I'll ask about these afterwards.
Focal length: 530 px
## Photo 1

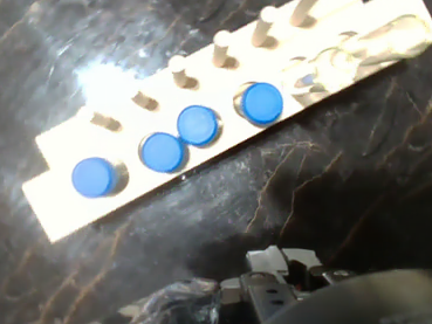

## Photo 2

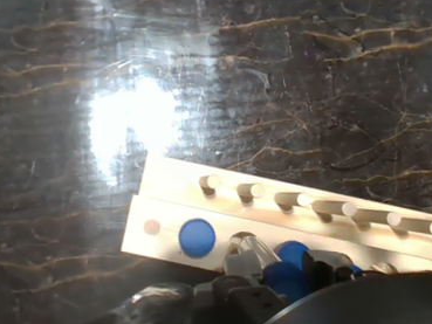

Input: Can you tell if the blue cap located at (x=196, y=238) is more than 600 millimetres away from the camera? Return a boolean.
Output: False
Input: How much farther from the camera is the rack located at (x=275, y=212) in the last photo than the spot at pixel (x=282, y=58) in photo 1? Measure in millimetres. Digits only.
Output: 101
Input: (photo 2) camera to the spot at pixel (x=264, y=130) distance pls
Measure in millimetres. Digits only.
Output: 414
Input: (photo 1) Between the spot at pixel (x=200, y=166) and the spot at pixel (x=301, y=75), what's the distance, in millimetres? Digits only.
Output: 109
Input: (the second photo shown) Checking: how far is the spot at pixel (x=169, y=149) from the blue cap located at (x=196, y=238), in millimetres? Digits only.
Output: 125
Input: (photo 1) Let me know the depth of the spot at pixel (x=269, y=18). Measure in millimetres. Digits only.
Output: 268
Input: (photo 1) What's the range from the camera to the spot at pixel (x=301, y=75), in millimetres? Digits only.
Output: 296
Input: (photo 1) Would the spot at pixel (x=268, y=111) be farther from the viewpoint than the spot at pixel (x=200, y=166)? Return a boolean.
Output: False
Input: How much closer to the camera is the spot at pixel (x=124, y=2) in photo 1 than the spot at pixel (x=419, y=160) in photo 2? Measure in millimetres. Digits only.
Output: 59
